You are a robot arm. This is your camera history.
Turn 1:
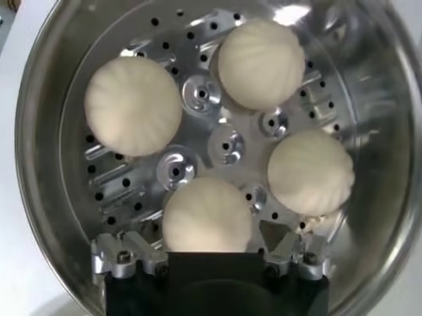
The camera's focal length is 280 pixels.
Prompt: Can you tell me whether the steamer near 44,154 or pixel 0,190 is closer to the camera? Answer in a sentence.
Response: In this photo, of the steamer near 44,154 and pixel 0,190, the one closer to the camera is the steamer near 44,154.

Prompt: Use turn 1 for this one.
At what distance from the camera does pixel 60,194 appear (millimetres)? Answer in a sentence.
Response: Pixel 60,194 has a depth from the camera of 193 mm.

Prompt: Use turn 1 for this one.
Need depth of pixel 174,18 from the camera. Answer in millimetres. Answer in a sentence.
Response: The distance between the lens and pixel 174,18 is 246 mm.

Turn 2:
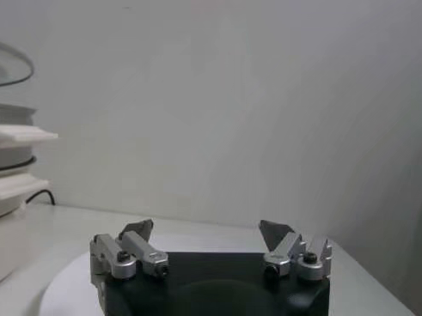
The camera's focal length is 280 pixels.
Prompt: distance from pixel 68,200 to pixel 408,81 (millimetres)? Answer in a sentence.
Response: The Euclidean distance from pixel 68,200 to pixel 408,81 measures 779 mm.

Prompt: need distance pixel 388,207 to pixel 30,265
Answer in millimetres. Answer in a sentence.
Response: A straight line from pixel 388,207 to pixel 30,265 would be 677 mm long.

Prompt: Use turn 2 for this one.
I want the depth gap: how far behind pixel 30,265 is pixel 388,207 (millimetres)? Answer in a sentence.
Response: From the camera, pixel 388,207 is more distant than pixel 30,265 by 243 mm.

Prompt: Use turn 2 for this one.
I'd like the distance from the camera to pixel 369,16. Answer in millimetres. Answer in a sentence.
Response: Along the camera's viewing axis, pixel 369,16 is 576 mm out.

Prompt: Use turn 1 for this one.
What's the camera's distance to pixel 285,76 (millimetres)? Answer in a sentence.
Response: Looking through the camera, pixel 285,76 is about 229 mm away.

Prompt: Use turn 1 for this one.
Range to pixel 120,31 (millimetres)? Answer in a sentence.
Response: Looking through the camera, pixel 120,31 is about 230 mm away.

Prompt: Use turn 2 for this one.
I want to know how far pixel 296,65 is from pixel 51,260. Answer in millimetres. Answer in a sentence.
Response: The distance separating pixel 296,65 and pixel 51,260 is roughly 568 mm.

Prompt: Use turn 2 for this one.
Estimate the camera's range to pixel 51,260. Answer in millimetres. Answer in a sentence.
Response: Measured from the camera, pixel 51,260 is 396 mm away.

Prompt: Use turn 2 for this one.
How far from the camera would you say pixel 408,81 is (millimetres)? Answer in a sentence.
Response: The camera is separated from pixel 408,81 by 588 mm.

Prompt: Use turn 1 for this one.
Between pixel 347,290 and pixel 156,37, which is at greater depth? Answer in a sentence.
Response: Seen from the camera, of pixel 347,290 and pixel 156,37 the further one is pixel 156,37.

